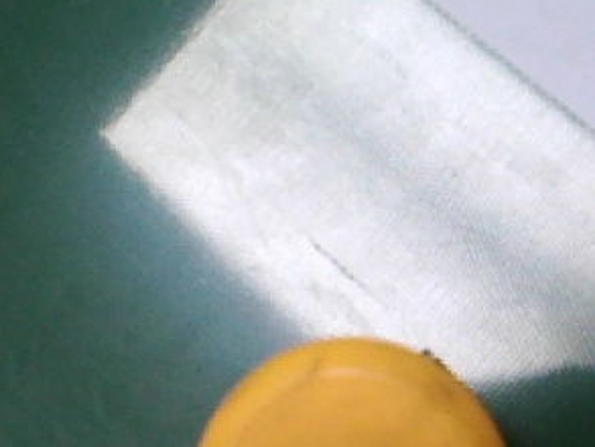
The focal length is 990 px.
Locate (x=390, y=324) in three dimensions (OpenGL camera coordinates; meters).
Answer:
(0.017, -0.018, -0.178)

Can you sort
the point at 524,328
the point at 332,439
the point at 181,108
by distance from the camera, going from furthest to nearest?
the point at 181,108 > the point at 524,328 > the point at 332,439

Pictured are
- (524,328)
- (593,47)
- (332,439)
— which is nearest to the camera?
(332,439)

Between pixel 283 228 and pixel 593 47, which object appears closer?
pixel 283 228

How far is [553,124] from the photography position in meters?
0.178

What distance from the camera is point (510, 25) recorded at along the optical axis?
24.4 centimetres

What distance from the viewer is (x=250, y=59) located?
0.194 meters

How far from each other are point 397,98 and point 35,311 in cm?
8.0

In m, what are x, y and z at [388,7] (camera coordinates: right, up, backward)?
(0.017, 0.041, -0.189)

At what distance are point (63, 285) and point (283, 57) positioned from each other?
0.060 metres

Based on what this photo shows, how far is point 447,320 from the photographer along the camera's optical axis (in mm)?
176

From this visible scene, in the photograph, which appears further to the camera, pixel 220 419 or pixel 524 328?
pixel 524 328

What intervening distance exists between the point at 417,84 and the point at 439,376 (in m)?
0.081

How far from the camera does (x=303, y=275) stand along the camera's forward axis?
18.3cm

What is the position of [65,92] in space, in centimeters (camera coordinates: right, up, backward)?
(-4.5, 2.6, -20.1)

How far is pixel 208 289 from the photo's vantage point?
18.7 cm

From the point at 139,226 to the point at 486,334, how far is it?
2.71 inches

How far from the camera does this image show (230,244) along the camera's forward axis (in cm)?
18.7

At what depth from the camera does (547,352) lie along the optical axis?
0.171 meters

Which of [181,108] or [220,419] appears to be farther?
[181,108]

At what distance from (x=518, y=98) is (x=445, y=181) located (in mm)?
20

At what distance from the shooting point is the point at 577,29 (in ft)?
0.796
